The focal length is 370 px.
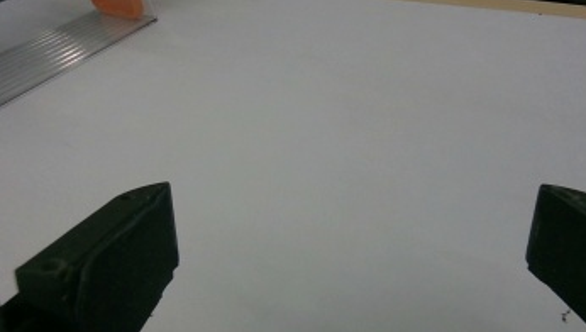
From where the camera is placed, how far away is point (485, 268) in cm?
16.4

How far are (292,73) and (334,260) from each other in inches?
6.83

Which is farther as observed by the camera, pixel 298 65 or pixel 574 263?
pixel 298 65

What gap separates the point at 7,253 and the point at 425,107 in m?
0.26

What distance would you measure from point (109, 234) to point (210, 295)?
11.5cm

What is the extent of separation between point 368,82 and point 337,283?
166 mm

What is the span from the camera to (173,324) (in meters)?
0.17

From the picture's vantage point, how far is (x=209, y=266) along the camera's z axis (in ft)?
0.60

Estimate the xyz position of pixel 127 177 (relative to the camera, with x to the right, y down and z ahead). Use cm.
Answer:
(-10.2, 0.7, 23.7)

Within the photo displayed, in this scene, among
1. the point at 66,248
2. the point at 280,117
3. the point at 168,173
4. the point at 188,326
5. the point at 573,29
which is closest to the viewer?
the point at 66,248

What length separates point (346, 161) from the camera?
0.22 m

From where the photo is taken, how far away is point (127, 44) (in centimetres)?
37.0

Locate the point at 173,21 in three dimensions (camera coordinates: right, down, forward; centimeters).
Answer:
(-12.5, -15.3, 39.9)

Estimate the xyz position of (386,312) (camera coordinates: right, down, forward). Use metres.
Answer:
(0.041, 0.064, 0.156)

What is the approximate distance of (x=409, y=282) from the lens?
0.16m

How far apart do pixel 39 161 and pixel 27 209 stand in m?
0.04

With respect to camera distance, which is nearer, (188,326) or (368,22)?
(188,326)

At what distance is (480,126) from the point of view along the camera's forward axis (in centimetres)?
23.0

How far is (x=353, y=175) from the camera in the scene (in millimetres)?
215

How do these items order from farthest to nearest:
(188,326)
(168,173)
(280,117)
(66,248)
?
1. (280,117)
2. (168,173)
3. (188,326)
4. (66,248)

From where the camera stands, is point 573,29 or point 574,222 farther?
point 573,29

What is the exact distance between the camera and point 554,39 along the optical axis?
29.1 centimetres

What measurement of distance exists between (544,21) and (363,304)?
12.31 inches
